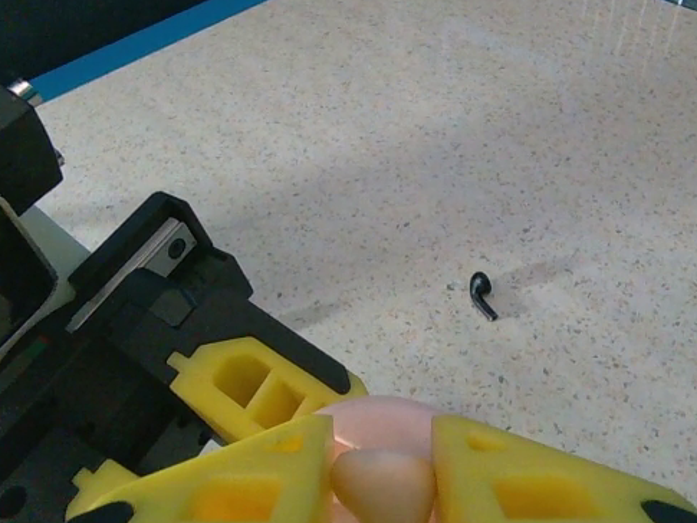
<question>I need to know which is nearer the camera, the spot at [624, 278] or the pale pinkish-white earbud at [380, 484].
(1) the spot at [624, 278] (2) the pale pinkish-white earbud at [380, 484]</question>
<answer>2</answer>
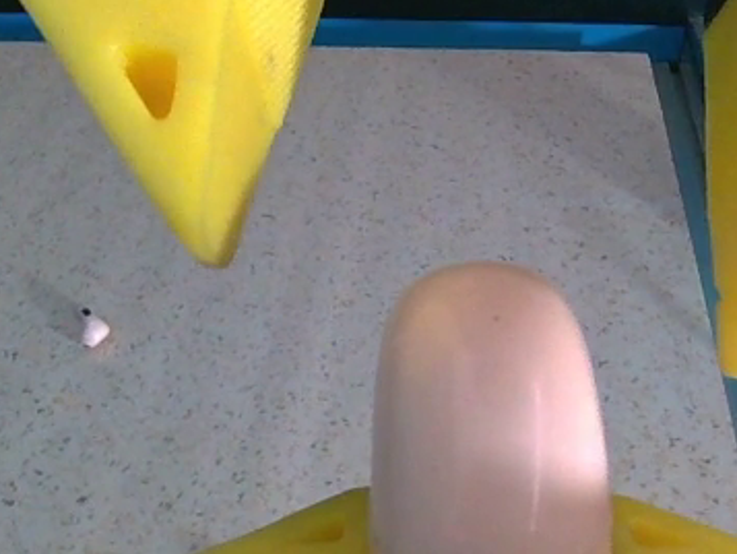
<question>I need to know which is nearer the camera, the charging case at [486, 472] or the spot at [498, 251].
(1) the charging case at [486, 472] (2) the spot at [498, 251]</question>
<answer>1</answer>
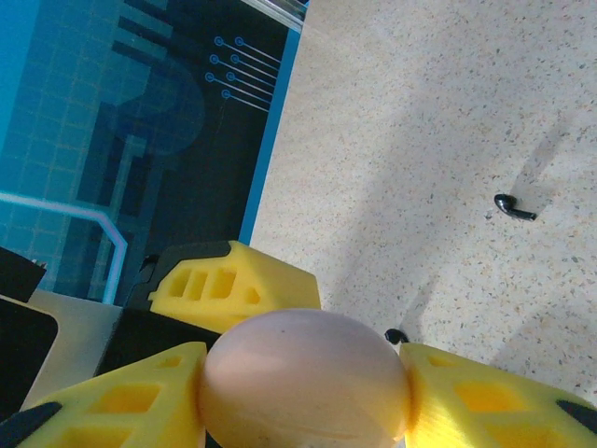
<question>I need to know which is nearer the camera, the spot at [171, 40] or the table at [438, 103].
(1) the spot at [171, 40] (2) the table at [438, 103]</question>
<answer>2</answer>
